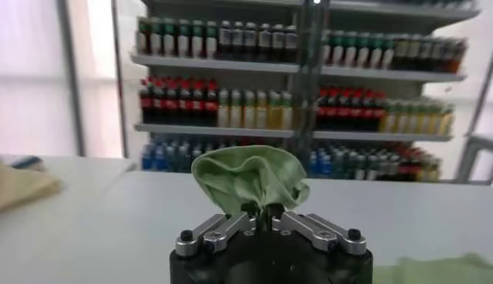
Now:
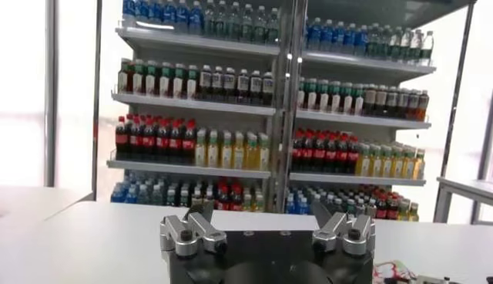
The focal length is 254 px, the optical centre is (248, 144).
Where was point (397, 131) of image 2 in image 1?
[427, 85]
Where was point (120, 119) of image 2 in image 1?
[142, 82]
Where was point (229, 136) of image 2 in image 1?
[252, 96]
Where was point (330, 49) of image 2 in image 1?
out of view
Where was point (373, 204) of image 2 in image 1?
[396, 160]
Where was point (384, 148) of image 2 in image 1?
[410, 104]
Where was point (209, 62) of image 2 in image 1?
[227, 17]
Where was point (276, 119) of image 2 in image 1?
[300, 76]
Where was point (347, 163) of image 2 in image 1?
[371, 120]
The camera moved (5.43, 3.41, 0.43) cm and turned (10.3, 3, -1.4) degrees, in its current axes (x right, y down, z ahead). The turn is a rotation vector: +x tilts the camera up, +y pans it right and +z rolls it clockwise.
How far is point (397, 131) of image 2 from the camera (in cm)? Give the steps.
In image 1: (427, 85)
Lens distortion: small
With the camera's turn undone = (427, 85) rotated by (-10.3, -3, 1.4) degrees = (405, 137)
Disparity in x = 405 - 397 = 8 px, too small to triangulate
Depth by eye: about 186.7 cm
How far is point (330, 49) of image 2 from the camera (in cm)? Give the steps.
In image 1: out of view, so can't triangulate
Depth by eye: about 151.8 cm
